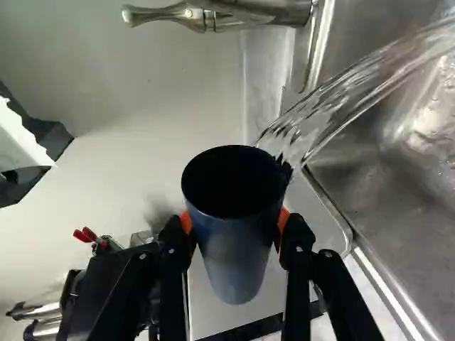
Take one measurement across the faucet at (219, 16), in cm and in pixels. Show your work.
Real size ~ 25.5 cm
Endpoints: (122, 16), (309, 16)
Size in the image = 309 - 122 = 187 px
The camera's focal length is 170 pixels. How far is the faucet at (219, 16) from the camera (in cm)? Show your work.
Distance = focal length * real size / size in the image = 170 * 25.5 / 187 = 23.2 cm
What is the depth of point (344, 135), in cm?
37.0
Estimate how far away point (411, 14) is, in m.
0.236
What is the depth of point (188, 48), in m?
0.347
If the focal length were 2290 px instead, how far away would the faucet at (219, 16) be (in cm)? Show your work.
Distance = focal length * real size / size in the image = 2290 * 25.5 / 187 = 312.3 cm
